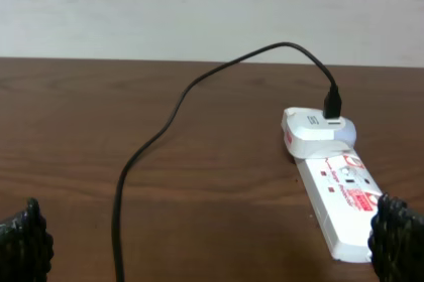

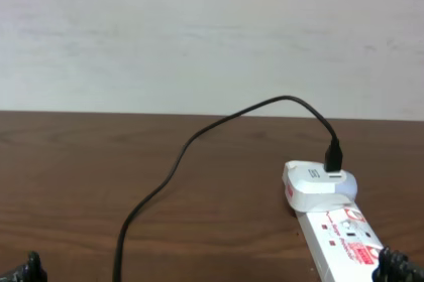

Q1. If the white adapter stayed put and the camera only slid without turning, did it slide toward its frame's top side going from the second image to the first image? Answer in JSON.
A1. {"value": "no"}

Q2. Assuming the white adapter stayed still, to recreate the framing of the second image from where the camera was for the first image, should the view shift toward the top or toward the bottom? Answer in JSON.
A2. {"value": "toward the top"}

